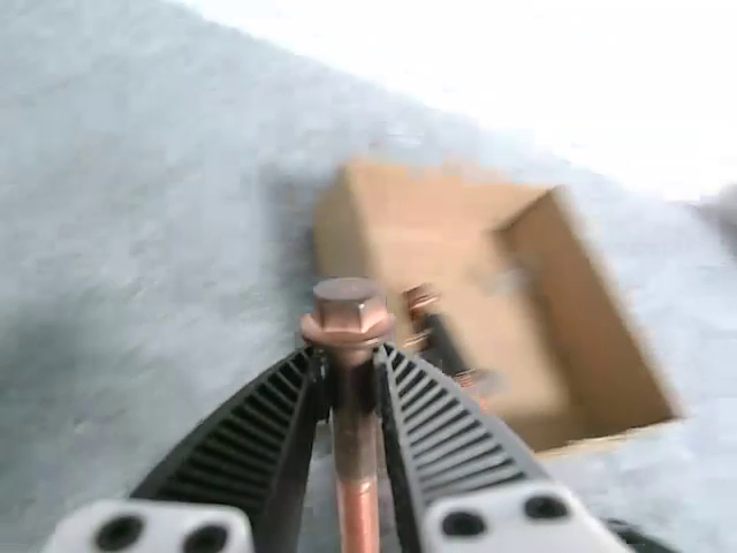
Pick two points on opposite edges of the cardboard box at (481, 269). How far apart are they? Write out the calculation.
Real span ~ 20.6 cm
Edges: (348, 166), (672, 417)
Span in pixels = sqrt((672 - 348)**2 + (417 - 166)**2) = 410 px
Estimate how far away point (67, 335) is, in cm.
21.1
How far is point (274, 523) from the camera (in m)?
0.08
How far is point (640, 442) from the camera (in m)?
0.31
